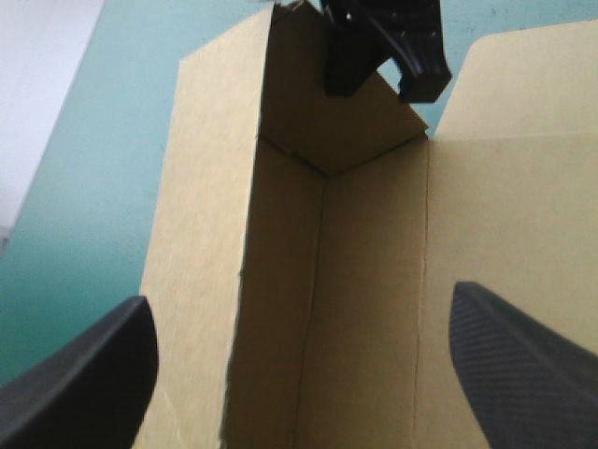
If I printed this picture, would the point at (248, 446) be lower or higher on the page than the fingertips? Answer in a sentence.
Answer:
In the picture, the point at (248, 446) appears lower than the fingertips.
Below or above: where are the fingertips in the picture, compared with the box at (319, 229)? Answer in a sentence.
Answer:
In the picture, the fingertips are below the box at (319, 229).
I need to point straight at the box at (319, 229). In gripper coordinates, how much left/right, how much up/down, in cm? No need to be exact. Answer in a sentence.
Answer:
Move 2cm to the right and 11cm down.
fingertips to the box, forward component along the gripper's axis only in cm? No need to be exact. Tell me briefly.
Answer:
Around 30cm forward.
